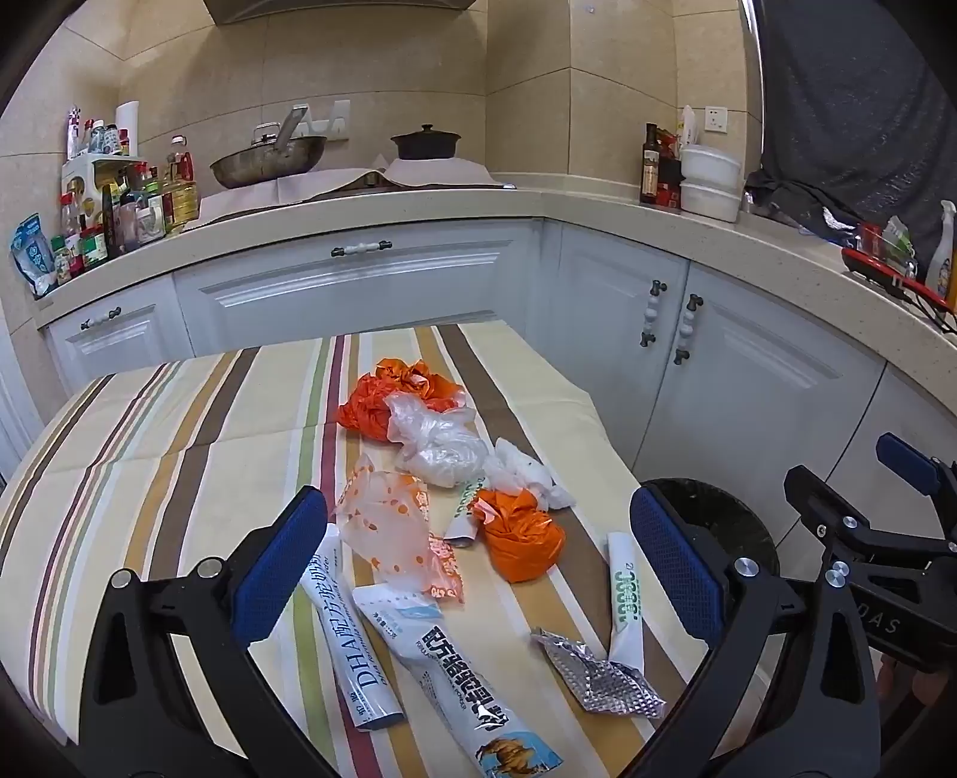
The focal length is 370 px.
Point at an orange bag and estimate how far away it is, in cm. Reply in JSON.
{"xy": [523, 541], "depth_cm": 18.4}
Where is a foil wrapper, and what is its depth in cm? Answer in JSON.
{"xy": [606, 687], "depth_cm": 12.5}
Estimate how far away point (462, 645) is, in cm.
16.0
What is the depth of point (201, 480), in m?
0.242
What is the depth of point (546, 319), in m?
0.896
